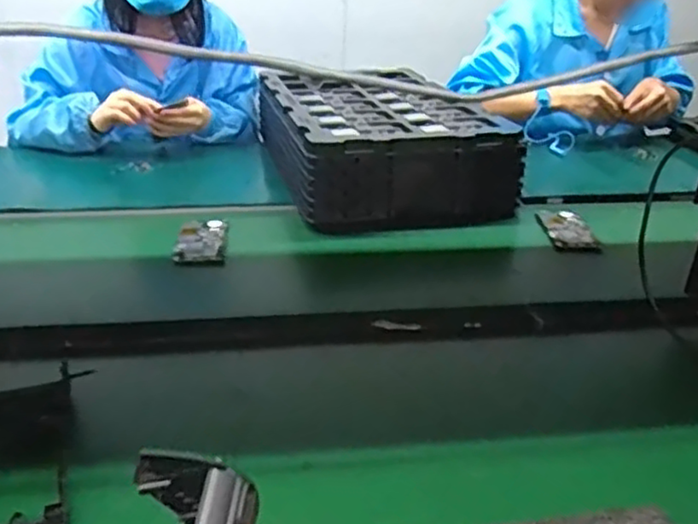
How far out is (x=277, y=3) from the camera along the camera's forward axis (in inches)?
86.78

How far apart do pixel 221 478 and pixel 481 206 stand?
853 mm

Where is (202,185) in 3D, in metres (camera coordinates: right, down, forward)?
(-0.260, -0.136, 1.205)

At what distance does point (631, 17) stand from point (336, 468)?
1217mm

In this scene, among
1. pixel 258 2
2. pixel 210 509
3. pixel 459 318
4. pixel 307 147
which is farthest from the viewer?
pixel 258 2

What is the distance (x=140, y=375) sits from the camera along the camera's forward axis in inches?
24.77

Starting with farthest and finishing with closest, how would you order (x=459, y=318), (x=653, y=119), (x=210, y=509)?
(x=653, y=119) > (x=459, y=318) > (x=210, y=509)

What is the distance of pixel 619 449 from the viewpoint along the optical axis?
611 millimetres

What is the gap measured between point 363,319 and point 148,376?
0.794ft

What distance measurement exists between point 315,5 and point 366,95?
1169mm

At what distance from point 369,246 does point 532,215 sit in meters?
0.26

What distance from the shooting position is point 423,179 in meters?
0.97

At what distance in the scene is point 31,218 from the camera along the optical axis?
3.153 feet

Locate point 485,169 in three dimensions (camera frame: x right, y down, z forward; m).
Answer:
(0.197, -0.134, 0.985)

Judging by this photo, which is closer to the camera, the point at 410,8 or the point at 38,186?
the point at 38,186

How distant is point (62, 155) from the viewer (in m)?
1.21

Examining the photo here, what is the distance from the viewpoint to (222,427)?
615 mm

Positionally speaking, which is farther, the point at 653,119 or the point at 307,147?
the point at 653,119

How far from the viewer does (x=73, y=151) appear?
1.22m

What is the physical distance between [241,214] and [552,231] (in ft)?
1.49

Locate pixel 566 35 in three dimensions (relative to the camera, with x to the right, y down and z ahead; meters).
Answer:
(0.439, -0.458, 1.373)

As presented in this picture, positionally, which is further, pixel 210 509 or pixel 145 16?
pixel 145 16

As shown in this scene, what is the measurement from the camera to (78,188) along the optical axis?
114.9 centimetres
